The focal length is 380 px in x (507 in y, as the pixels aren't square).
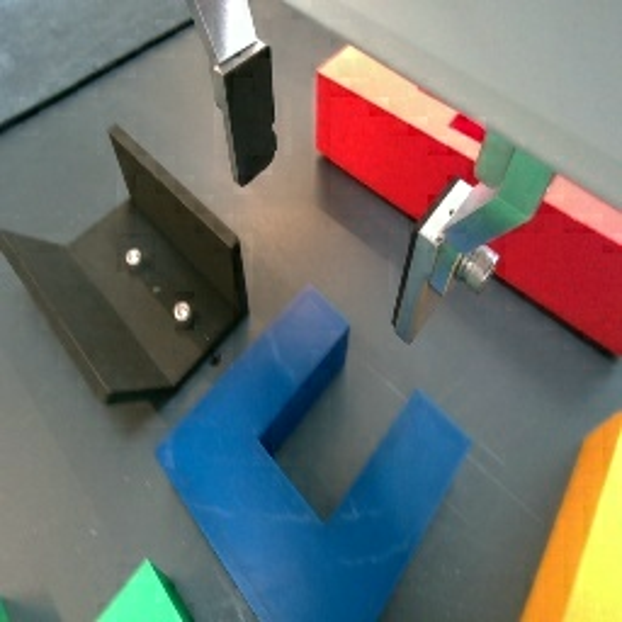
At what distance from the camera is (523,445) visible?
19.6cm

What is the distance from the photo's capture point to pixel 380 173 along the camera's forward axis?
0.271 meters

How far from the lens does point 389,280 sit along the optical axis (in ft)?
0.813

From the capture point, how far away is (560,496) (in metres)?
0.184

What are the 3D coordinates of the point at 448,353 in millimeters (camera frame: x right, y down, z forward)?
(85, 19, 222)

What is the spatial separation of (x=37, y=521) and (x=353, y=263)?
0.203 m

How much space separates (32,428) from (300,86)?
0.965ft

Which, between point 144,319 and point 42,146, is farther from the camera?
point 42,146

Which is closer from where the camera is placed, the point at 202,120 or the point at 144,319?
the point at 144,319

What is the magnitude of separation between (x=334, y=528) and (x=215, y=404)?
0.067 meters

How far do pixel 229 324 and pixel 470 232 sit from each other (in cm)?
15.4

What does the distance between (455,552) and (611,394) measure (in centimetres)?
11.8

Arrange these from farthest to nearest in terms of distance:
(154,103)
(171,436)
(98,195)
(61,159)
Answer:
(154,103) → (61,159) → (98,195) → (171,436)

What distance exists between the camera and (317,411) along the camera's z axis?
206 mm

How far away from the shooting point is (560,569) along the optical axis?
15.0 cm

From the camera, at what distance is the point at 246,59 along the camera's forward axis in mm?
155

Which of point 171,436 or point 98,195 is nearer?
point 171,436

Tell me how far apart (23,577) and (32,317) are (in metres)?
0.118

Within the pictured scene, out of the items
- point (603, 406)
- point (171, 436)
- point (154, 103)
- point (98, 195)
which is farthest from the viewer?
point (154, 103)

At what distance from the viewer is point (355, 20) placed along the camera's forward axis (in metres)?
0.074

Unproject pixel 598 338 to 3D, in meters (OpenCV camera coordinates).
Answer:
(0.171, 0.012, 0.217)

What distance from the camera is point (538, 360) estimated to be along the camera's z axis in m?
0.219

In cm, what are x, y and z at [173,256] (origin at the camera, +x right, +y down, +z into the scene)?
(-8.6, -2.7, 24.8)
